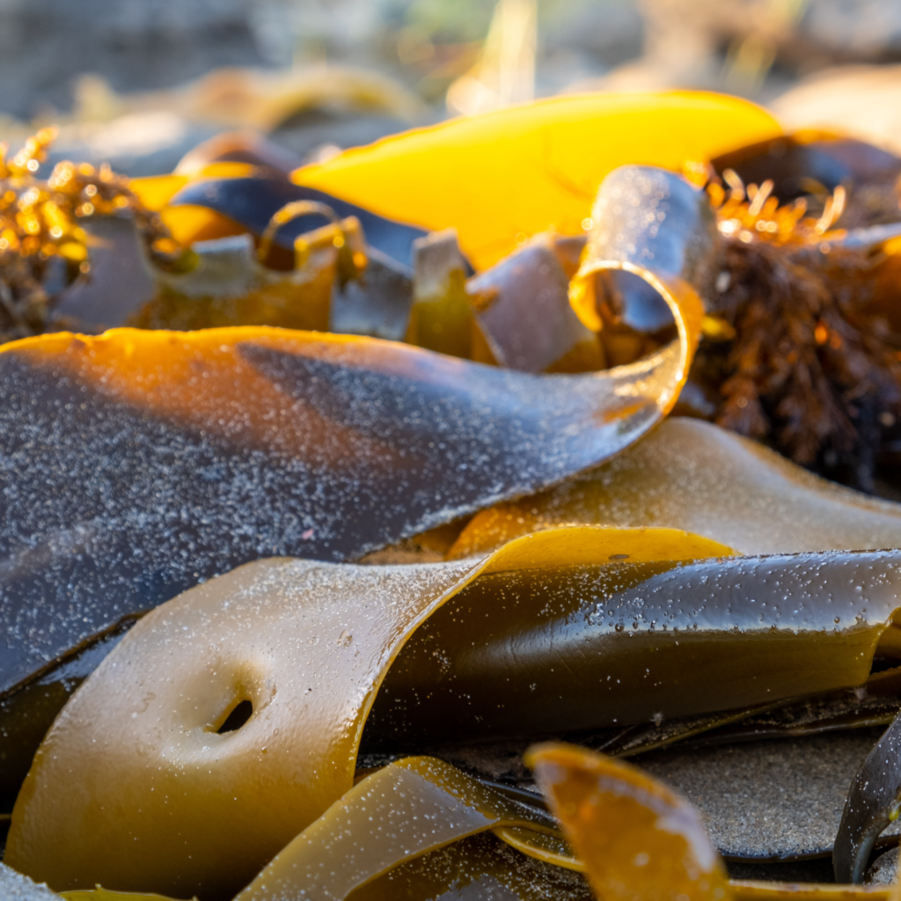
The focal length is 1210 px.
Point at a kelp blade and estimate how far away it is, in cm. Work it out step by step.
Location: (531, 160)
Opposite edges: (296, 182), (768, 117)
Size in pixels = sqrt((768 - 296)^2 + (182 - 117)^2) = 476 px
Real size: about 20.0 cm
Depth = focal length * real size / size in pixels = 1210 * 20.0 / 476 = 50.8 cm
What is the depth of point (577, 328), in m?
0.41
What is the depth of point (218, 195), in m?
0.48
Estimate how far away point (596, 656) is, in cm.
30.8
